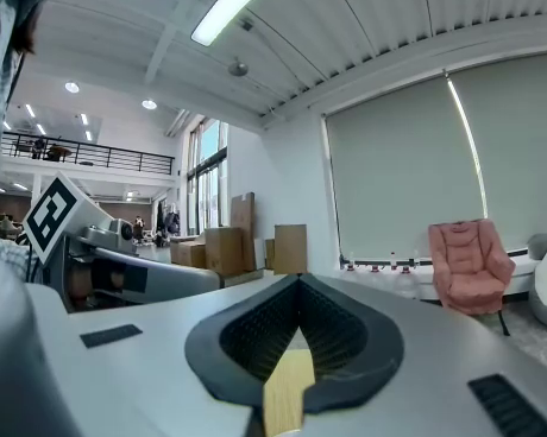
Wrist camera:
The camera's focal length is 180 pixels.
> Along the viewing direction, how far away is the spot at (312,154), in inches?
about 80.6 inches
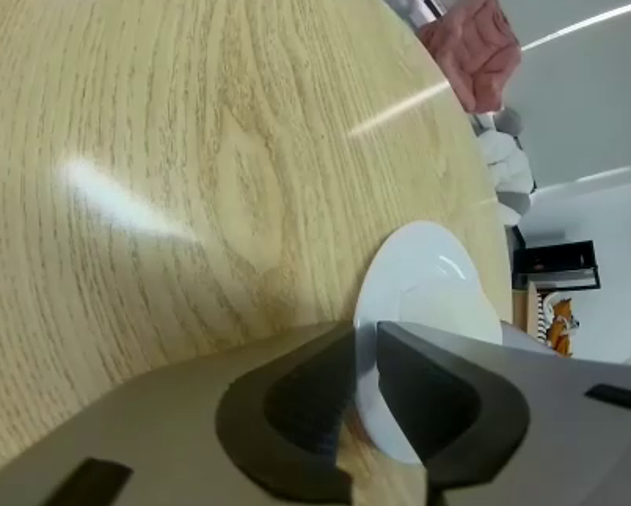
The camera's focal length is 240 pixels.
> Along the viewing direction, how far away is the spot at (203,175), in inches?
about 3.1 inches
